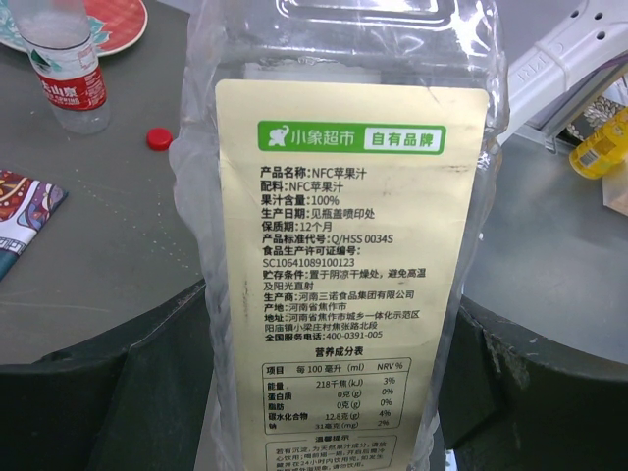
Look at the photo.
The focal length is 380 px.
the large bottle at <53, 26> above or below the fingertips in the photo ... Above.
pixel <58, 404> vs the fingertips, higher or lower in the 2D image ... Lower.
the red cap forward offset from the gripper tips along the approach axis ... 33.7 cm.
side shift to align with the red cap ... 21.5 cm to the left.
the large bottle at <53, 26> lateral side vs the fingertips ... Left.
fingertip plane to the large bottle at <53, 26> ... 30.9 cm.
